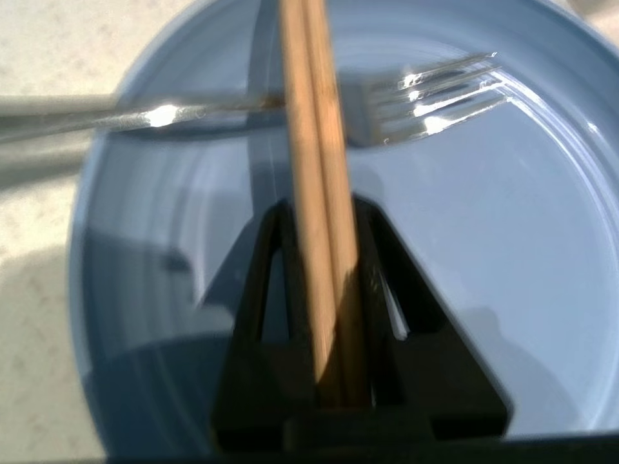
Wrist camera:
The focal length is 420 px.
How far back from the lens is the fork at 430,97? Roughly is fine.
About 0.16 m
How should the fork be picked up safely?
It should be grasped by the handle, keeping clear of the tines.
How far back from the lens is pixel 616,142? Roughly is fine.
About 0.16 m
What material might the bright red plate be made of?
The plate is blue rather than red, and its material cannot be determined with certainty from the photograph.
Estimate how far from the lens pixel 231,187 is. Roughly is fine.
About 0.14 m
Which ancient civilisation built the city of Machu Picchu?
Machu Picchu was built by the Inca civilisation in the fifteenth century.
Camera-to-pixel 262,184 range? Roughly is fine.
About 0.15 m
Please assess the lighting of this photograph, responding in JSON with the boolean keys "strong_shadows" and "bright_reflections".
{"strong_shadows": true, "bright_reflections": true}
